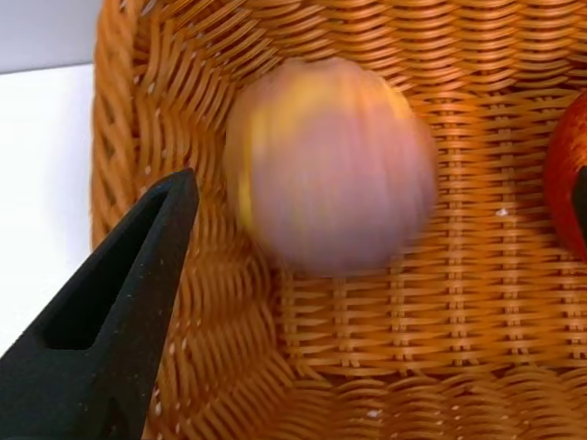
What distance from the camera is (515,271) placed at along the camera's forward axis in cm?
22.0

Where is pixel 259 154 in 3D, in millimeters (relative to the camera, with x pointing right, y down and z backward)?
(-12, -25, -204)

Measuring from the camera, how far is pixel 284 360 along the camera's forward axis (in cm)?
22.8

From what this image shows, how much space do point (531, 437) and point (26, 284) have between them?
0.235 m

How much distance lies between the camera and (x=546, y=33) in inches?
8.01

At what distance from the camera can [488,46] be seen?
21.1 centimetres

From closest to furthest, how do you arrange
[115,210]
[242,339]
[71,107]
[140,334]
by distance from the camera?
[140,334] < [115,210] < [242,339] < [71,107]

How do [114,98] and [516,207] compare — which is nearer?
[114,98]

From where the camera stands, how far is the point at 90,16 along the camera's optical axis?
24.3 centimetres

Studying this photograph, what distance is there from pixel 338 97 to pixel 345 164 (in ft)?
0.089

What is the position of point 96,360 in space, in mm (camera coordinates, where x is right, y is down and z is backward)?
(-28, 20, -80)

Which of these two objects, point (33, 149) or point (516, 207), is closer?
point (516, 207)

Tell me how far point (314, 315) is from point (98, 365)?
0.511ft

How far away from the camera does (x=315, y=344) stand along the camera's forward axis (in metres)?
0.227

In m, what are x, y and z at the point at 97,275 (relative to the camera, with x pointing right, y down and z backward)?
(-0.034, 0.010, -0.097)

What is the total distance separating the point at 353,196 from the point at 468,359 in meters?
0.084

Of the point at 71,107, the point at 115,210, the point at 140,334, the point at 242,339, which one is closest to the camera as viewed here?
the point at 140,334

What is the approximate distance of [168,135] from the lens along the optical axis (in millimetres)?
189

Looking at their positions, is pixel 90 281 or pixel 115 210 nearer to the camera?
pixel 90 281

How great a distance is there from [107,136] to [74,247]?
12.1 centimetres

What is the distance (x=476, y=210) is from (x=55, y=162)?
21.3 centimetres

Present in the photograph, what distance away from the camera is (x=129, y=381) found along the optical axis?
0.295 feet

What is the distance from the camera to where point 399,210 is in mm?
197
